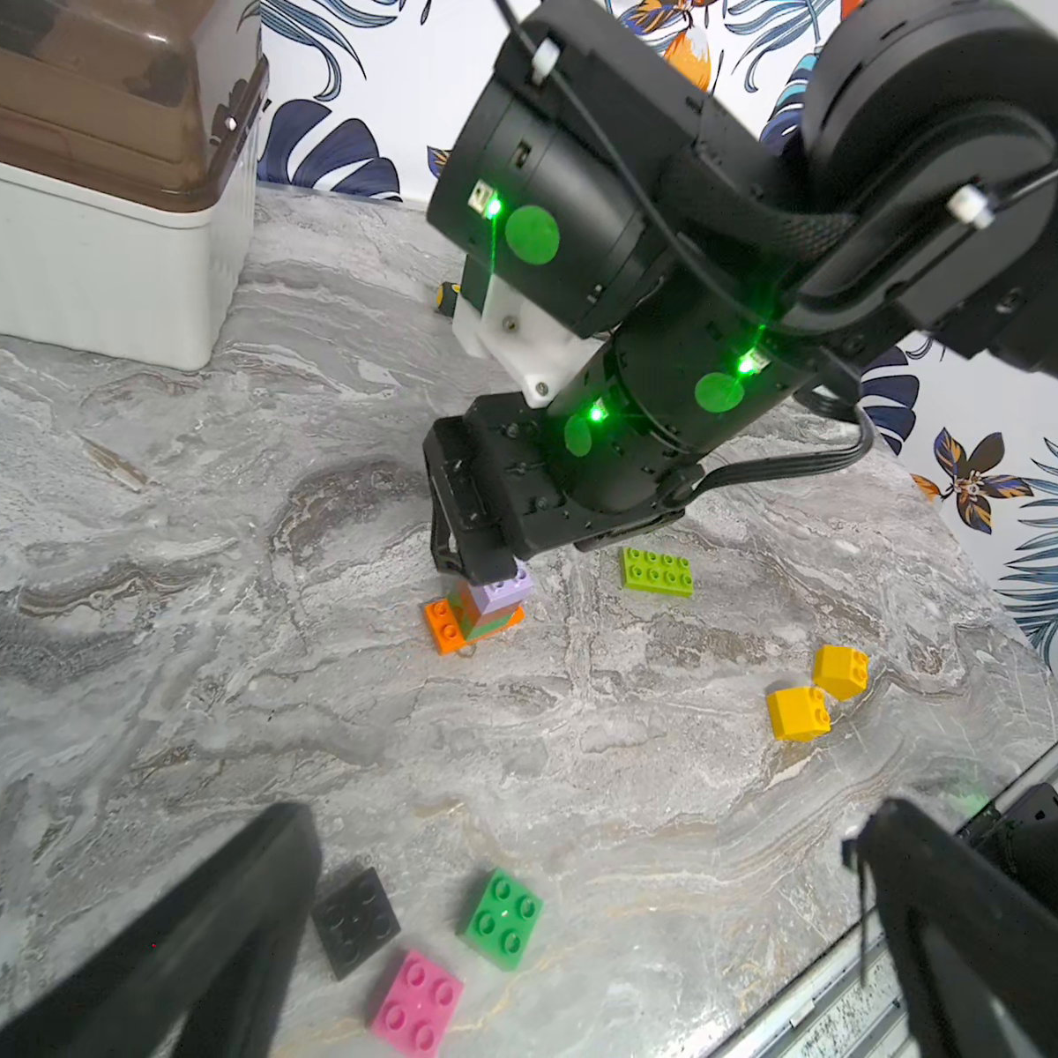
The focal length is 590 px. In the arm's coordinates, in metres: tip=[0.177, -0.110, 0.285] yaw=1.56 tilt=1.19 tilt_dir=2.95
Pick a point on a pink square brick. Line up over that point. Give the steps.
Pink square brick: pixel (417, 1004)
Spot straight below the gripper: (367, 951)
Offset right in the picture ≈ 0.027 m
Offset up in the picture ≈ -0.019 m
Picture right, in the arm's axes = (cos(yaw), sin(yaw)) = (cos(1.56), sin(1.56)) = (0.011, 1.000)
Picture up, in the arm's axes = (-sin(yaw), cos(yaw)) = (-1.000, 0.011)
Move = offset right × picture right + offset up × picture up = 0.027 × (0.011, 1.000) + (-0.019) × (-1.000, 0.011) = (0.019, 0.027) m
New position = tip + move = (0.177, -0.110) + (0.019, 0.027) = (0.196, -0.083) m
Length of the move = √(0.019² + 0.027²) = 0.033 m
Already lined up (within 0.02 m)? 0.033 ≥ 0.02, so no
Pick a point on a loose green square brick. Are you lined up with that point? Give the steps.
Loose green square brick: pixel (504, 917)
Spot straight below the gripper: (367, 951)
Offset right in the picture ≈ 0.066 m
Offset up in the picture ≈ 0.016 m
Picture right, in the arm's axes = (cos(yaw), sin(yaw)) = (cos(1.56), sin(1.56)) = (0.011, 1.000)
Picture up, in the arm's axes = (-sin(yaw), cos(yaw)) = (-1.000, 0.011)
Move = offset right × picture right + offset up × picture up = 0.066 × (0.011, 1.000) + 0.016 × (-1.000, 0.011) = (-0.015, 0.066) m
New position = tip + move = (0.177, -0.110) + (-0.015, 0.066) = (0.162, -0.044) m
Length of the move = √((-0.015)² + 0.066²) = 0.068 m
Lined up (within 0.02 m)? 0.068 ≥ 0.02, so no
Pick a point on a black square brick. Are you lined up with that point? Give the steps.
Black square brick: pixel (357, 920)
Spot straight below the gripper: (367, 951)
Offset right in the picture ≈ -0.007 m
Offset up in the picture ≈ 0.011 m
Picture right, in the arm's axes = (cos(yaw), sin(yaw)) = (cos(1.56), sin(1.56)) = (0.011, 1.000)
Picture up, in the arm's axes = (-sin(yaw), cos(yaw)) = (-1.000, 0.011)
Move = offset right × picture right + offset up × picture up = -0.007 × (0.011, 1.000) + 0.011 × (-1.000, 0.011) = (-0.011, -0.007) m
New position = tip + move = (0.177, -0.110) + (-0.011, -0.007) = (0.166, -0.117) m
Length of the move = √((-0.011)² + (-0.007)²) = 0.013 m
Lined up (within 0.02 m)? 0.013 < 0.02, so yes
